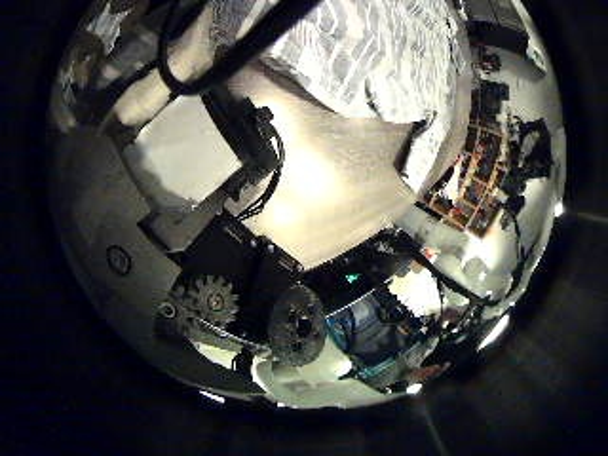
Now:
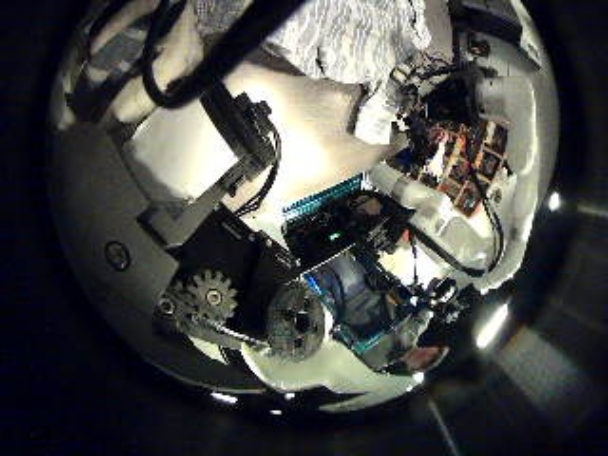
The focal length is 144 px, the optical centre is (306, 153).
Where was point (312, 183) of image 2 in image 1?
[343, 246]
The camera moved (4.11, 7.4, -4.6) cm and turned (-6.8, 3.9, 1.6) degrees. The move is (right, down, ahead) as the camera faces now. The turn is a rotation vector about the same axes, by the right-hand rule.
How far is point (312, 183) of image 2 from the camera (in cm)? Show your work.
Same point in image 1: (343, 246)
Lens distortion: too large to triangulate
Estimated depth ≈ 29.0 cm
